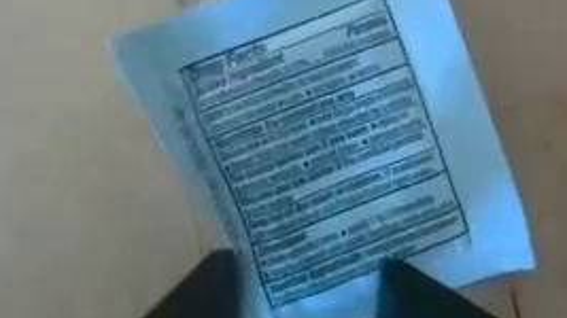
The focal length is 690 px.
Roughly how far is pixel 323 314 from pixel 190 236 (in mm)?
19

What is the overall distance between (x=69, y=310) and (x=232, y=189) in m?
0.025

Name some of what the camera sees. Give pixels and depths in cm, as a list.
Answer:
- packet [328, 151]: 8.5 cm

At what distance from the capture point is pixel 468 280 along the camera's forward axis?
3.44 inches

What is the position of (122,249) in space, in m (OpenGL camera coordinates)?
(-0.020, -0.011, -0.084)

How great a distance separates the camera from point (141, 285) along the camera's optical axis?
3.33 inches

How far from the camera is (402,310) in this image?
0.294ft

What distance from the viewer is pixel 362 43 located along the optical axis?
86mm

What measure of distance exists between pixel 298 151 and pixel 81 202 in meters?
0.028

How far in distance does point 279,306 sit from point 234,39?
0.111ft

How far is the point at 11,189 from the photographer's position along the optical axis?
8.4 cm

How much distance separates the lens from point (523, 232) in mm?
88

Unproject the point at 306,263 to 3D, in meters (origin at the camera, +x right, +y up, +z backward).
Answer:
(0.003, -0.013, -0.086)

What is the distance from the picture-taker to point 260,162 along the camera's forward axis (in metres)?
0.085

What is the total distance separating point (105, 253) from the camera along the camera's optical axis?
0.276 feet
